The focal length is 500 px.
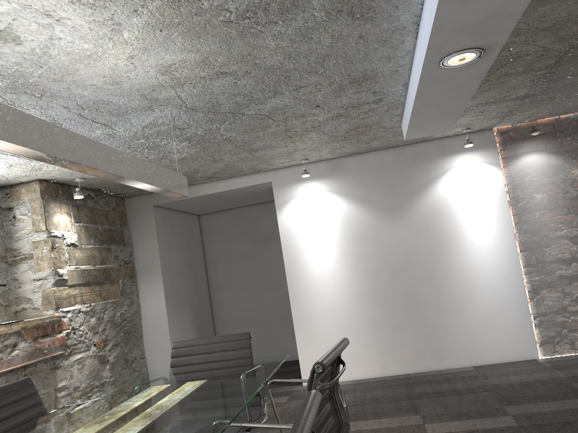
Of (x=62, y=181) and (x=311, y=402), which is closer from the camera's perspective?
(x=311, y=402)

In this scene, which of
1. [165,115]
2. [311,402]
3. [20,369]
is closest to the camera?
[311,402]

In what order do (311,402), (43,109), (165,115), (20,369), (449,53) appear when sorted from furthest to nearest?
(20,369), (165,115), (43,109), (449,53), (311,402)

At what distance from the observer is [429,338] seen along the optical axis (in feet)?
15.3

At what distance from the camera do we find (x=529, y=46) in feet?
9.02

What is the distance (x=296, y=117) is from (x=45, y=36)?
1.81 metres

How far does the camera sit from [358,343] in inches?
189

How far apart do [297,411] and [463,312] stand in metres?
1.80

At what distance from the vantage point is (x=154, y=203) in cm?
525

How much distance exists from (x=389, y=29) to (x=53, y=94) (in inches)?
63.6

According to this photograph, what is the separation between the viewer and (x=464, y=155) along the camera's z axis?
4.74m

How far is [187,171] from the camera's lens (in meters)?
4.51

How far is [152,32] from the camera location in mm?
1975

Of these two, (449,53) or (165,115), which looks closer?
(449,53)

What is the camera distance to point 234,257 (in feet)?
21.2

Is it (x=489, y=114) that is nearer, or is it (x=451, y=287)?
(x=489, y=114)

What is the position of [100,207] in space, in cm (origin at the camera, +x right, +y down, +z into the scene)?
(-179, -8, 477)

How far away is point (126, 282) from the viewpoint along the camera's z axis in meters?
5.00

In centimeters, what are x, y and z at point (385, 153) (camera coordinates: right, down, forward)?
(94, -61, 488)

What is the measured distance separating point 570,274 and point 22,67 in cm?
346

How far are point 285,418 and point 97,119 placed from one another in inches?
102

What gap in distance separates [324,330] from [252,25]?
3.42 metres

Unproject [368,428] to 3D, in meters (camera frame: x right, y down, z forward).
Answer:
(0.54, 1.44, 3.39)
